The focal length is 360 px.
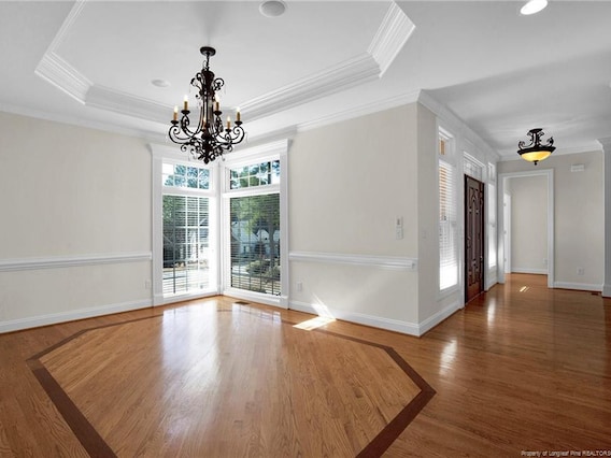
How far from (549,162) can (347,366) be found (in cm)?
671

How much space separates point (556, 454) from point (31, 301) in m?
5.38

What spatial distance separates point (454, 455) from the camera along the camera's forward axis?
2.08 m

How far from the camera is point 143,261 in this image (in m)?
5.41

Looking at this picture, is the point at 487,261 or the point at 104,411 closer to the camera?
the point at 104,411

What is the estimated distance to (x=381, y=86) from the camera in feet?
12.6

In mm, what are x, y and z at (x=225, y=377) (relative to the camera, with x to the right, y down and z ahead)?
(-688, 1275, 3016)

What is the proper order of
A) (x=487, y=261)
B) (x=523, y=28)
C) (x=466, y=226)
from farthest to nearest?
(x=487, y=261), (x=466, y=226), (x=523, y=28)

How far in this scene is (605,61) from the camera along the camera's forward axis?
3429mm

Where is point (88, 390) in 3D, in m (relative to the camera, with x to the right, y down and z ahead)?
(-1.72, 1.28, 2.75)

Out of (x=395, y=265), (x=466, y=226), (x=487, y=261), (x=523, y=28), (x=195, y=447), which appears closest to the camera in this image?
(x=195, y=447)

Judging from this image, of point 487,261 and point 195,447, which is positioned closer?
point 195,447

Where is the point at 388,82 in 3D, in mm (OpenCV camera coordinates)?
(870, -1539, 3756)

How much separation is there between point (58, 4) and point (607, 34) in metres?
4.22

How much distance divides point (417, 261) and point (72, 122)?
478 cm

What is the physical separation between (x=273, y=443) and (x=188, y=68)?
3506 mm

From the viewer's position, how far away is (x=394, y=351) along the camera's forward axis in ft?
12.0

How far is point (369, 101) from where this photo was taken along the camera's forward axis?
4.30m

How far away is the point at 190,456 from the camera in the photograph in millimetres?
2031

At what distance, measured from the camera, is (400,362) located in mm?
3363

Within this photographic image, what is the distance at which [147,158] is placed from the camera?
5.44 metres

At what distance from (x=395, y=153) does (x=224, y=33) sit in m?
2.29

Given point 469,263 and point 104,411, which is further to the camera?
point 469,263
